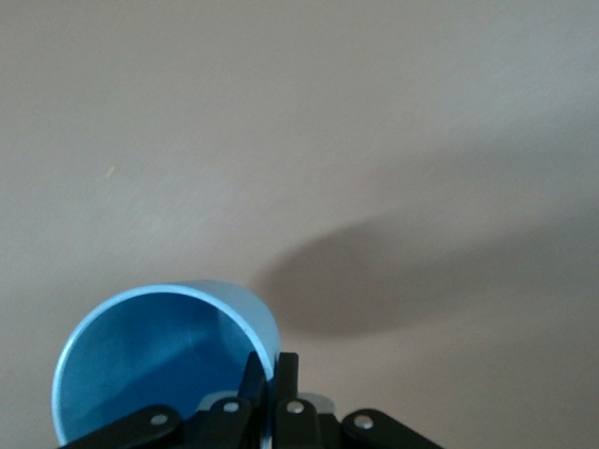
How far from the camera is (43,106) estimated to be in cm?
30.2

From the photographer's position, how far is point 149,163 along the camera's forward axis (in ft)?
0.976

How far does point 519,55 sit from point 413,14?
7.2 centimetres

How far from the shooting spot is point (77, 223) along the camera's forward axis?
1.013 feet

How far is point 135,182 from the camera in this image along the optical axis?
0.985 feet

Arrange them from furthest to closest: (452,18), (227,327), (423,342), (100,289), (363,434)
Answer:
(100,289), (423,342), (452,18), (227,327), (363,434)

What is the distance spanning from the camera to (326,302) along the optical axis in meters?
0.293

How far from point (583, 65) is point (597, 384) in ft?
0.692

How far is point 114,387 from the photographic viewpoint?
0.544 ft

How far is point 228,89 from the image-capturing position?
286mm

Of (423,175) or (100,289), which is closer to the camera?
(423,175)

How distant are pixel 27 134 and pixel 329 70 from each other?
0.227 metres

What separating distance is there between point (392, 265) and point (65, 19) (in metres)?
0.288

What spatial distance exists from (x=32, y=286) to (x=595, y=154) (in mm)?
413

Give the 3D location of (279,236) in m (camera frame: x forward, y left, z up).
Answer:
(0.292, 0.014, -0.009)

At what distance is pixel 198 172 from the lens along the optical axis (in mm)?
294

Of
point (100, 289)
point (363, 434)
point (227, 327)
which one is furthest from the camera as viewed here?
point (100, 289)

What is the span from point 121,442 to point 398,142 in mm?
234

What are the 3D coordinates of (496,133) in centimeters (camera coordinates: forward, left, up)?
(26.8, -12.8, 5.9)

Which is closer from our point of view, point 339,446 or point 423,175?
point 339,446

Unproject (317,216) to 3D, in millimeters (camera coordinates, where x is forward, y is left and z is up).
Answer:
(287, -13, 5)

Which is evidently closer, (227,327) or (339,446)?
(339,446)

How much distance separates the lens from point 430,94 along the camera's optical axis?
271mm
